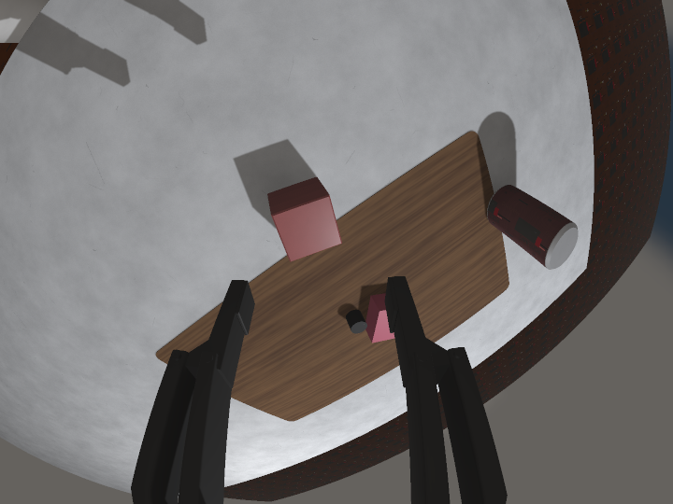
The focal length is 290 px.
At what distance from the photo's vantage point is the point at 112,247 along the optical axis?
253 mm

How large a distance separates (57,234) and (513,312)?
0.800 metres

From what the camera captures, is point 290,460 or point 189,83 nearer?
point 189,83

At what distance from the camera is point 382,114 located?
0.264 metres

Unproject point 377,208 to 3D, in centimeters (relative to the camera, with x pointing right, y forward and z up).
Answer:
(4.5, 32.0, 4.8)

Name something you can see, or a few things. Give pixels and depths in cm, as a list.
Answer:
- can (533, 226): 29.0 cm
- cap (356, 321): 37.9 cm
- block (378, 319): 37.4 cm
- cube (304, 218): 24.6 cm

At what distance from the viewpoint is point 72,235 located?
0.228m

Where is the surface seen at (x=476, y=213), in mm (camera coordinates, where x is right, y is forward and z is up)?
(191, 366, 53)

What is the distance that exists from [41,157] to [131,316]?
0.734 feet

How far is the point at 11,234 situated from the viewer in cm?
19.2

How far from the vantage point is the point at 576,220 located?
0.463m

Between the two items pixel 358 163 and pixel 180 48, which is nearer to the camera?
pixel 180 48

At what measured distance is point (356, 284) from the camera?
373 millimetres

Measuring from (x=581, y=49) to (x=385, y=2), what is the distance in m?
2.029

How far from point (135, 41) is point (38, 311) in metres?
0.374

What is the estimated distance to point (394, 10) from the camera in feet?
0.675

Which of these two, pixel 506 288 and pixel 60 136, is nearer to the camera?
pixel 60 136

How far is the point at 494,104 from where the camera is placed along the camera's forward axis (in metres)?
0.284
